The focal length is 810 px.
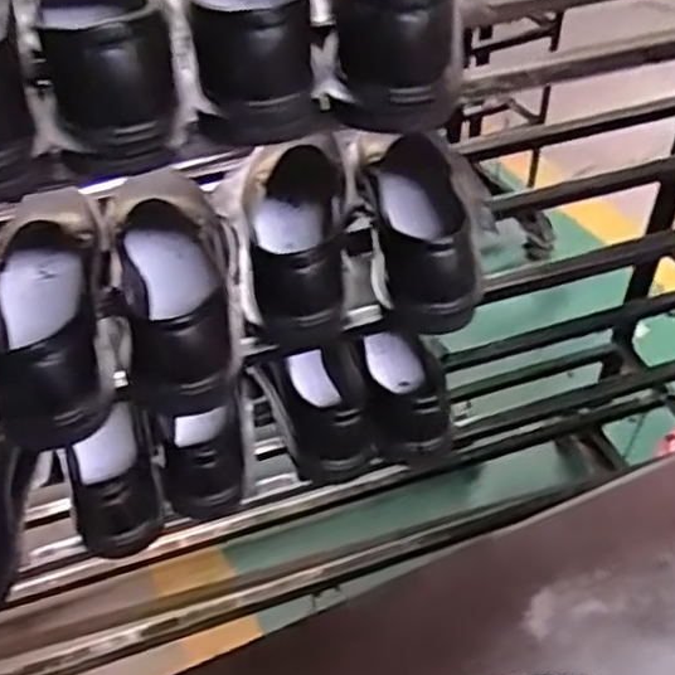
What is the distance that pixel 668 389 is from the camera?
124.1 centimetres

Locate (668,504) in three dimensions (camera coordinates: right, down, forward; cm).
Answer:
(26.1, 13.0, 67.1)

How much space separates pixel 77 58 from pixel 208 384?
10.50 inches

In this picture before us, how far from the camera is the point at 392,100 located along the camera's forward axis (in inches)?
20.26

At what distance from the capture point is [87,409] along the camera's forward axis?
23.87 inches

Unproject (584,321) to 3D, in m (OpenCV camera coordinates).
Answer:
(0.322, -0.022, 1.081)

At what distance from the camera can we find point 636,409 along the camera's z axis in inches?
49.37

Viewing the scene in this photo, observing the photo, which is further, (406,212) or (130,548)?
(406,212)

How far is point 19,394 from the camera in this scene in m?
0.593

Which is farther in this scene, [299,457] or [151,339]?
[299,457]

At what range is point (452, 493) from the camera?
59.70 inches

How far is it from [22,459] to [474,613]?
0.453 m

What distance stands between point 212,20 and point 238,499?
508 mm

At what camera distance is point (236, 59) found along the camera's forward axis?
493 mm

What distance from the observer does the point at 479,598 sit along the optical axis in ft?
2.028

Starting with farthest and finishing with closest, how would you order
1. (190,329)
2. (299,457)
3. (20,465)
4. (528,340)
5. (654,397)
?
(654,397), (528,340), (299,457), (20,465), (190,329)

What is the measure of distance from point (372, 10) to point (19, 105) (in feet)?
0.715

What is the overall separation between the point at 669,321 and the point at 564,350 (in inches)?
7.90

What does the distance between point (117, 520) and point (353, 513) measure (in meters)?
0.752

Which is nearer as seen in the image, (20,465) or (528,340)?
(20,465)

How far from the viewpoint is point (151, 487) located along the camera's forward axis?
2.580ft

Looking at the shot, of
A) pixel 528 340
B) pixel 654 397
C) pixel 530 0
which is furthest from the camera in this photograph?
pixel 654 397

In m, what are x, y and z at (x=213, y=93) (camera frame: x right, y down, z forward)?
(-0.081, -0.158, 0.512)
